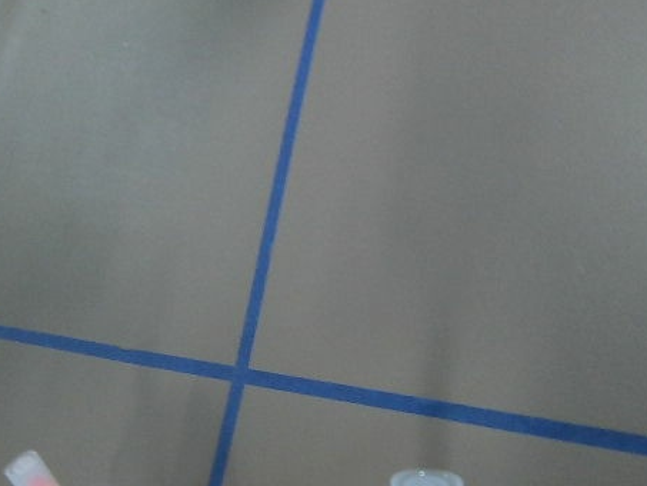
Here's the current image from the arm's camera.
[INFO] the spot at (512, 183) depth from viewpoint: 397 millimeters
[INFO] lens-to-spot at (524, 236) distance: 383 millimeters
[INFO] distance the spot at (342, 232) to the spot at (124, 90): 239 millimeters
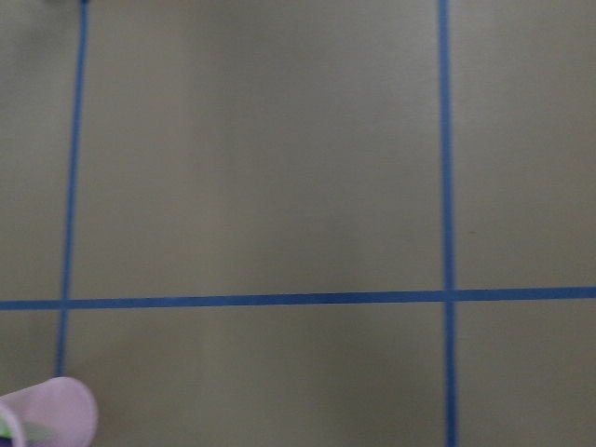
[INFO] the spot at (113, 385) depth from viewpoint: 446 millimeters
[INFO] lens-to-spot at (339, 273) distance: 416 millimeters
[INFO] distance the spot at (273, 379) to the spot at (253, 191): 187 millimeters
